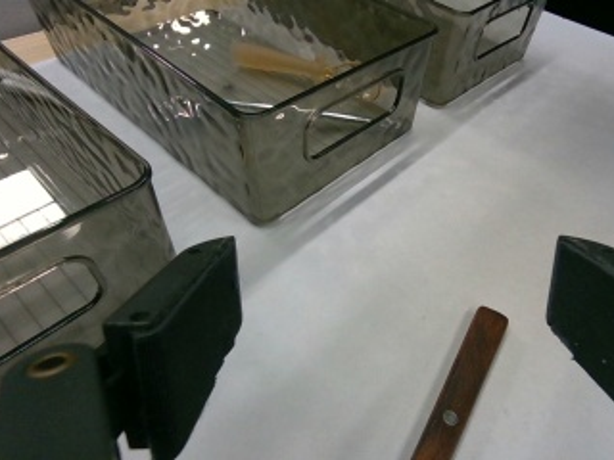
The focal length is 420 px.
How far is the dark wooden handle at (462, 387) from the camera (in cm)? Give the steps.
Real size ≈ 1.5 cm
Endpoints: (445, 380), (477, 394)
Apparent size = √((477 - 445)² + (394 - 380)²) = 35 px
Distance from the camera = focal length × real size / apparent size = 420 × 1.5 / 35 = 18.0 cm
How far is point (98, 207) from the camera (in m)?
0.141
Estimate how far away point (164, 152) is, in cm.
27.3
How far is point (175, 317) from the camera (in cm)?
6.7
